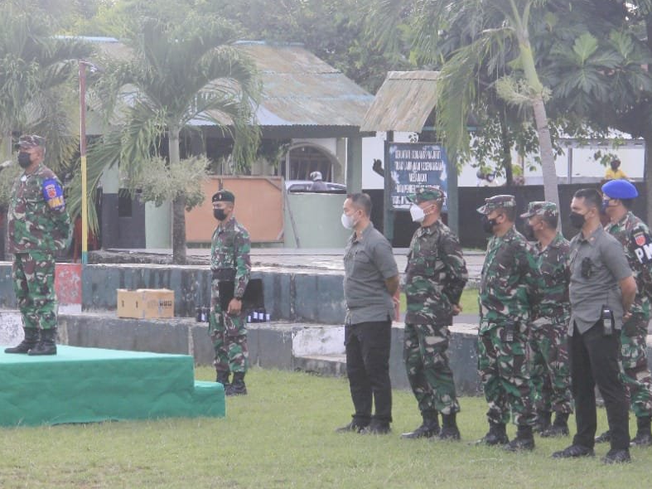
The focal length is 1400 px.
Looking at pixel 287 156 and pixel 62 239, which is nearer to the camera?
pixel 62 239

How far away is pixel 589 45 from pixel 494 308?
16104mm

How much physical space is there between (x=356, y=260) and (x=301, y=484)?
2.66 metres

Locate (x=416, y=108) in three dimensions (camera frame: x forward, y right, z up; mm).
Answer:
(26819, 1726, 2606)

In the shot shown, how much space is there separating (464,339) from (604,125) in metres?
15.9

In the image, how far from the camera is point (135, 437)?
411 inches

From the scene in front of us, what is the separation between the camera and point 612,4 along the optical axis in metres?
27.4

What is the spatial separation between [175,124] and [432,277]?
48.9 ft

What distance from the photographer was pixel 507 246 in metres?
9.89

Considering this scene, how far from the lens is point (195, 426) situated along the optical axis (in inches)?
438

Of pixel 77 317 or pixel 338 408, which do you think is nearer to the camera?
pixel 338 408

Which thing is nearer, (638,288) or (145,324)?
(638,288)

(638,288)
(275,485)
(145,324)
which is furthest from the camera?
(145,324)

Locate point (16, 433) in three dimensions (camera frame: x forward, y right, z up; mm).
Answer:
(10483, -2326, -1425)

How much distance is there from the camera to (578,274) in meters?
9.70

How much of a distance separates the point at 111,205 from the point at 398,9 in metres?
12.5

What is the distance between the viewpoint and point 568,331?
983 cm

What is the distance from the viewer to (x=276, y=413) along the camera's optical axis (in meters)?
12.0

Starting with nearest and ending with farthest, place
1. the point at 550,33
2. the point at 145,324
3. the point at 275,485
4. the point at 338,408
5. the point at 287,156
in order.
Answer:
the point at 275,485 < the point at 338,408 < the point at 145,324 < the point at 550,33 < the point at 287,156

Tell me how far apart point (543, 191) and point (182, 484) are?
959 inches

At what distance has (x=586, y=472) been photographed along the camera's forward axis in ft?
29.2

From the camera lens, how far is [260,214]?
108 feet

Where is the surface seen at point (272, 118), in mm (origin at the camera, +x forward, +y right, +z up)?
(32169, -1220, 2905)
